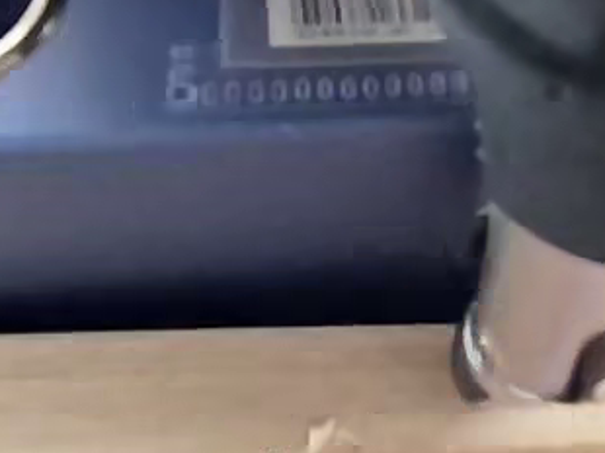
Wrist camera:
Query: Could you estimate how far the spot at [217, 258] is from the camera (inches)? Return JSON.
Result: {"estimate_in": 3.9}
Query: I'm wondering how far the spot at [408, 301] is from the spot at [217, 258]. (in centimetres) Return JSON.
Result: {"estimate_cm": 3.4}
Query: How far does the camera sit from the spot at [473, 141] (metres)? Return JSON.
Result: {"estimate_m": 0.086}
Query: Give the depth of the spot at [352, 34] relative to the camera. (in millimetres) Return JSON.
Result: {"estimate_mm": 80}
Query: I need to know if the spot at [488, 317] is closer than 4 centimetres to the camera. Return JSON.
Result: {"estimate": false}
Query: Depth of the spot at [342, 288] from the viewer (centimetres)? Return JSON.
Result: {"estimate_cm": 10.4}
